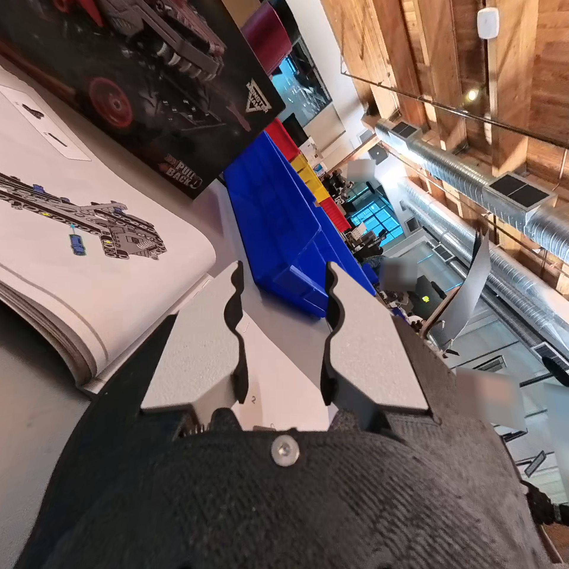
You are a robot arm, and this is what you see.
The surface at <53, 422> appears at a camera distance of 9 centimetres.
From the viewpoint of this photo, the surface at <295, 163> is 167 centimetres away.
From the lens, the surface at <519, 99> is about 291 centimetres away.
